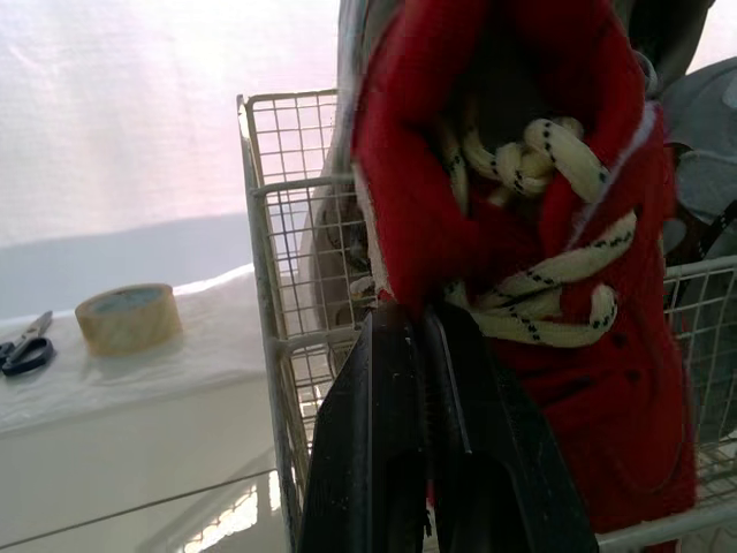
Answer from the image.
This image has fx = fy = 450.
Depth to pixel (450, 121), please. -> 9.9 cm
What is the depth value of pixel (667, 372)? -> 10.3 cm
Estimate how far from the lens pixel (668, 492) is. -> 10.7 cm
